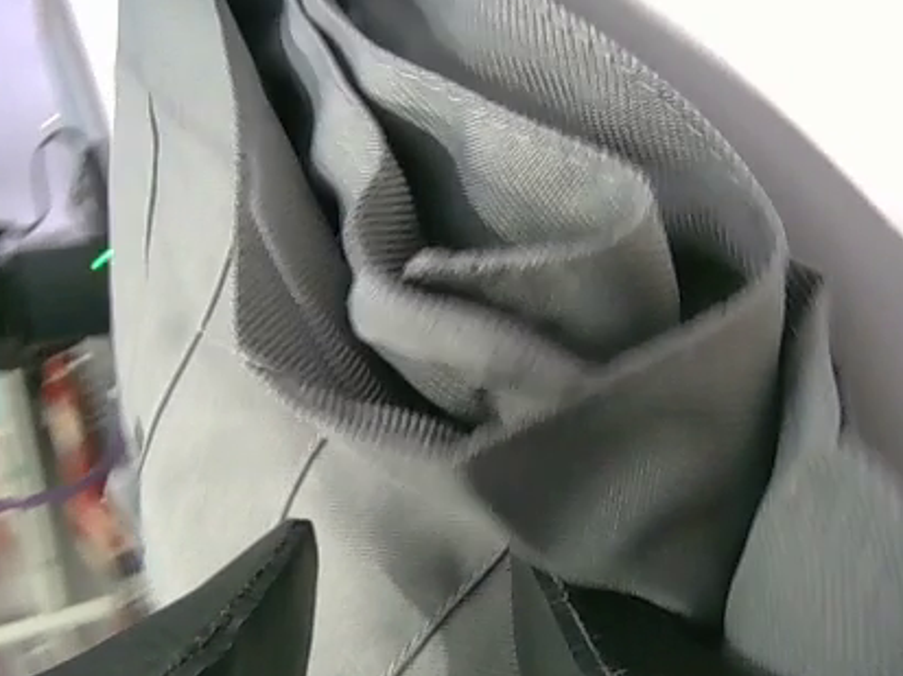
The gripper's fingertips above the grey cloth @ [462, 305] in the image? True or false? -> False
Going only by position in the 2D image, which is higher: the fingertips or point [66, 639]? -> The fingertips
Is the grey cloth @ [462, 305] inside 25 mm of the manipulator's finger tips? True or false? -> False
